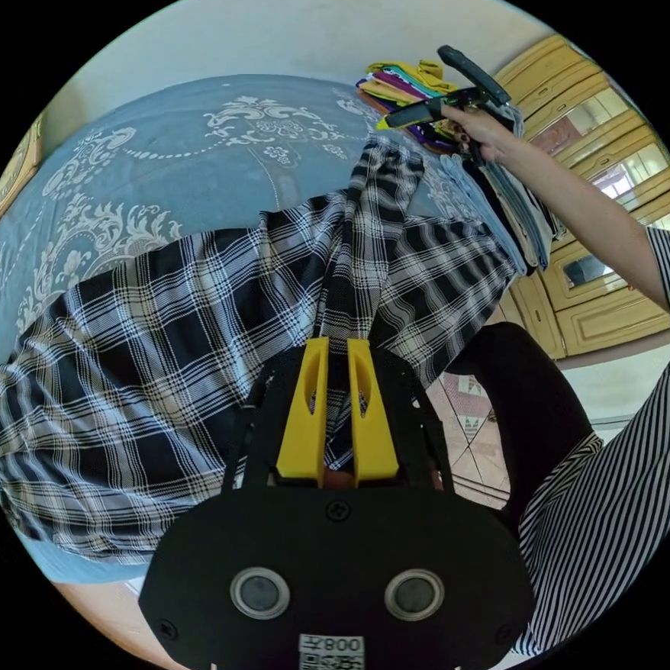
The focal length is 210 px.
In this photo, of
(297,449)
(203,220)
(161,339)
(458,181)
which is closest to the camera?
(297,449)

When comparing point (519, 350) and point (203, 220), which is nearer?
point (203, 220)

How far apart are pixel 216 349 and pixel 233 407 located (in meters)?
0.051

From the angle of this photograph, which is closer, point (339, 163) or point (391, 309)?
point (391, 309)

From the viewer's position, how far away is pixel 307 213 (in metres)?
0.244

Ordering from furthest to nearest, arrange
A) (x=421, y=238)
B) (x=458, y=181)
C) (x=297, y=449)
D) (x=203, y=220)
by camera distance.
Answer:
(x=458, y=181), (x=421, y=238), (x=203, y=220), (x=297, y=449)

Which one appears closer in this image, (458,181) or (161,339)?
(161,339)

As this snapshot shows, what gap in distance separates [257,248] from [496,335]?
465 millimetres

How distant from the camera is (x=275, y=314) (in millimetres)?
193

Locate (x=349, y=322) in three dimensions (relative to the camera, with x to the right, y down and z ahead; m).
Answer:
(0.015, -0.013, 0.211)

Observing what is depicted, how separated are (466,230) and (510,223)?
0.190m

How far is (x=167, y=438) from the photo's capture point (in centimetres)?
13.3

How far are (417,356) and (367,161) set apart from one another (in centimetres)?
36.8

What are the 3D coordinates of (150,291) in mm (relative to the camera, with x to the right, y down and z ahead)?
(-174, -44, 157)

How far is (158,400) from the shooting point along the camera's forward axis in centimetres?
13.9

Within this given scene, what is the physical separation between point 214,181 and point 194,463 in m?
0.331

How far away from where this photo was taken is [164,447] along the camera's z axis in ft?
0.426

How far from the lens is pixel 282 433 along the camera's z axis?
0.232 ft

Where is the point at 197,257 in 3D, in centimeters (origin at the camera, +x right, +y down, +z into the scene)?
(-13.6, -7.9, 18.1)

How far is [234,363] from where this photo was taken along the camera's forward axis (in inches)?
6.69

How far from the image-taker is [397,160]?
14.79 inches

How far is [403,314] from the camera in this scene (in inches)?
9.46

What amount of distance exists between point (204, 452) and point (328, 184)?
37.2 centimetres
